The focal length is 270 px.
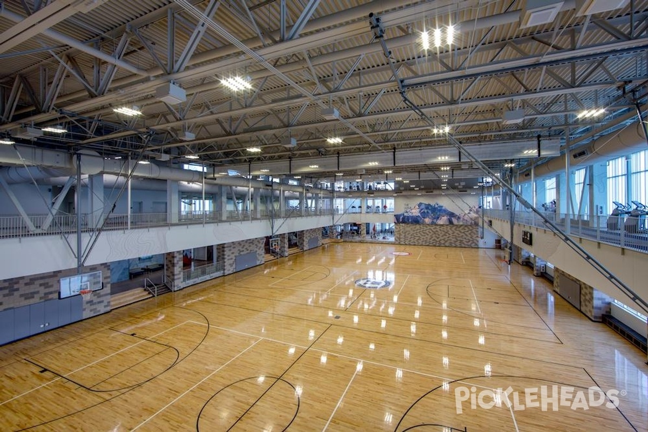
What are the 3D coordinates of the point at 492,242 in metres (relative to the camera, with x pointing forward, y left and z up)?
(34.44, -21.41, -3.33)

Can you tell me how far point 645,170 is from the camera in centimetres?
1402

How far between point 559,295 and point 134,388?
855 inches

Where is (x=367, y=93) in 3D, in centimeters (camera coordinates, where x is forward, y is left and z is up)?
(995, -160, 452)

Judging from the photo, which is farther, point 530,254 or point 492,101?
point 530,254

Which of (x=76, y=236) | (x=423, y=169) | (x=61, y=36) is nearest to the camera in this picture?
(x=61, y=36)

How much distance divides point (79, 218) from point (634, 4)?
704 inches

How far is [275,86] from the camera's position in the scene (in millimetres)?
9383

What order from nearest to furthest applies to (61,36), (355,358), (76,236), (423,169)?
(61,36) < (355,358) < (76,236) < (423,169)

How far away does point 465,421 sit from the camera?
259 inches

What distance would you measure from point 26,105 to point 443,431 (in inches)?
704

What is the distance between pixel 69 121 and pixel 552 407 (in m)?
19.3

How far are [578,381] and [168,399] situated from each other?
11.9 m

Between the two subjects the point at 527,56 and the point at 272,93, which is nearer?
the point at 527,56

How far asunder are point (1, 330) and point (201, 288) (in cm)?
874

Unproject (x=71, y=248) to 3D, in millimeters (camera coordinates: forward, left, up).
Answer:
(11148, 10425, -1324)

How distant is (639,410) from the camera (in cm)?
701

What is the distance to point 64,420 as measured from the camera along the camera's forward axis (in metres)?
6.70

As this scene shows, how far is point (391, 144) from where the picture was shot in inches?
670

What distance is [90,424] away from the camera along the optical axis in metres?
6.51

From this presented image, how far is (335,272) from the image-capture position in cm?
2227

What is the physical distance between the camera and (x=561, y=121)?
43.4ft

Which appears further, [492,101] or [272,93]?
[272,93]
